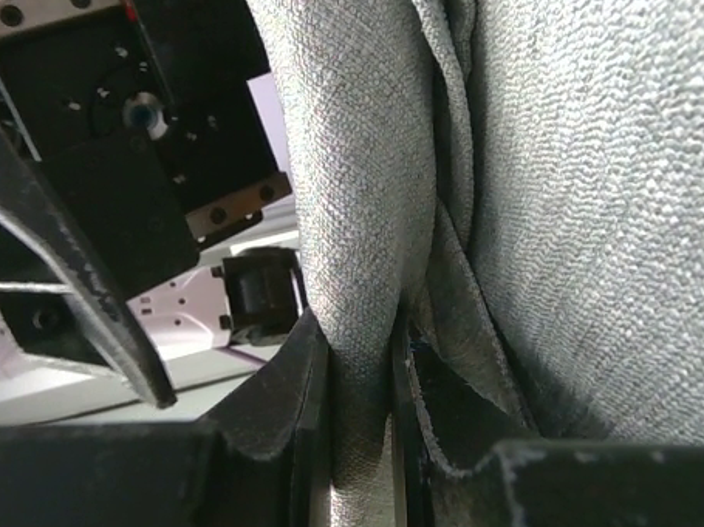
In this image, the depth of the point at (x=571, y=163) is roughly 0.09m.
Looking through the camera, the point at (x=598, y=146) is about 0.09m away.
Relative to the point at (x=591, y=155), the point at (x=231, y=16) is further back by 0.11m.
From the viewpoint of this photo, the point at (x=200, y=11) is 0.19m away.
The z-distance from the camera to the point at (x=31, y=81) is 0.18m.
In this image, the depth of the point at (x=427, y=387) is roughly 0.09m.
